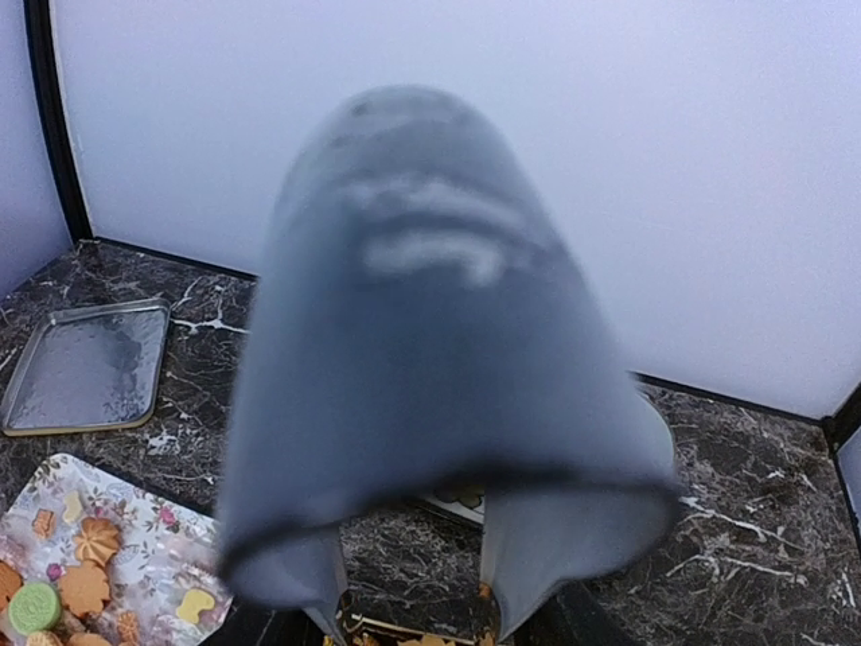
| fingertip move to the flowery rectangular tray at (166, 559) | Left: 180 mm / down: 178 mm / forward: 105 mm. |
